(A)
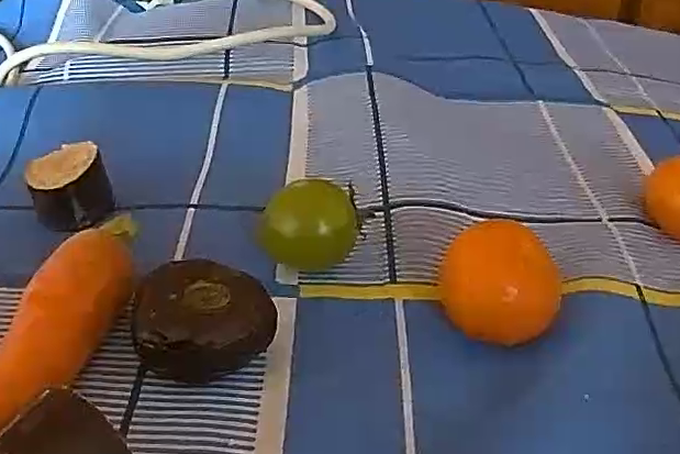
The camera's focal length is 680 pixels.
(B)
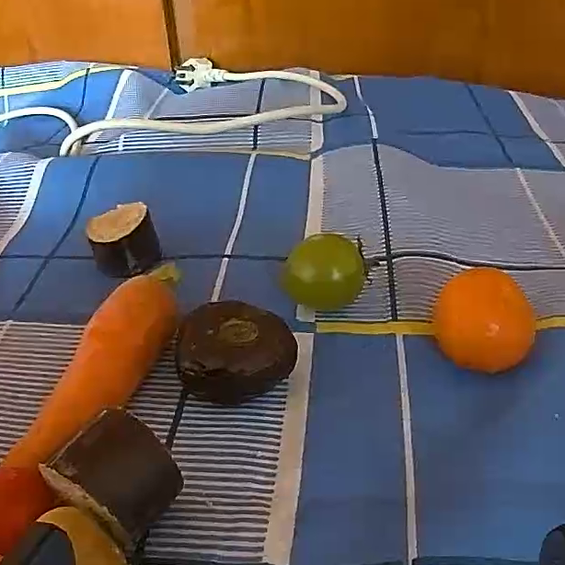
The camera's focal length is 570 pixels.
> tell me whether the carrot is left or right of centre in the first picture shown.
left
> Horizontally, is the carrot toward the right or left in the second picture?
left
